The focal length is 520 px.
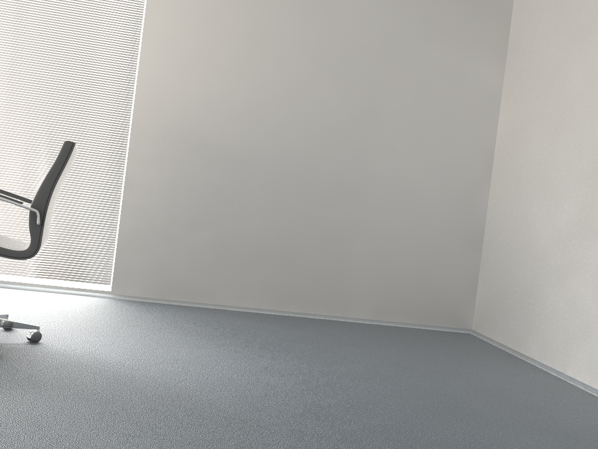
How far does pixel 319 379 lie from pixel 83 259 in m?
2.44

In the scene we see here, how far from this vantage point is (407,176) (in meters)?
4.47

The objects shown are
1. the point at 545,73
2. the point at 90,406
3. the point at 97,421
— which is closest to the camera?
the point at 97,421

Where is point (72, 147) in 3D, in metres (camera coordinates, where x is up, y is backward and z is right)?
(0.37, -2.52, -1.10)

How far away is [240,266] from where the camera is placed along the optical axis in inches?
169

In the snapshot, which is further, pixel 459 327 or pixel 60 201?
pixel 459 327

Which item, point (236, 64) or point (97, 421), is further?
point (236, 64)

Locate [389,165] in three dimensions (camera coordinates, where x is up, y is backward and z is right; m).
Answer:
(0.51, -4.45, 0.78)

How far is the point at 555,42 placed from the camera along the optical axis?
3.89 metres

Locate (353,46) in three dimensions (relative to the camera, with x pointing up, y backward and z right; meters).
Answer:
(1.50, -4.38, 0.46)

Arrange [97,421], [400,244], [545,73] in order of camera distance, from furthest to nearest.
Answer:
1. [400,244]
2. [545,73]
3. [97,421]

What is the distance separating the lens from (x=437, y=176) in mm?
4514

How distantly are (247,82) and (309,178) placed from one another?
0.93 m

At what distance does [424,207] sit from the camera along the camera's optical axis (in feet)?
14.8

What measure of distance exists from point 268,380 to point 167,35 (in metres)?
2.94

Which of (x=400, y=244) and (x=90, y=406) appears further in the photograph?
(x=400, y=244)

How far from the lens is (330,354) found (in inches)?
126

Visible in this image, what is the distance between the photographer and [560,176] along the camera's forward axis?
11.9 feet

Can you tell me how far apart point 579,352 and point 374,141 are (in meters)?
2.21

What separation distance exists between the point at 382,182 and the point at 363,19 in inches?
54.6

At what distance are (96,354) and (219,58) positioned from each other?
8.53ft

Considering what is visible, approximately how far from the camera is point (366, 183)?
174 inches

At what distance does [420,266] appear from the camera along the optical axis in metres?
4.51
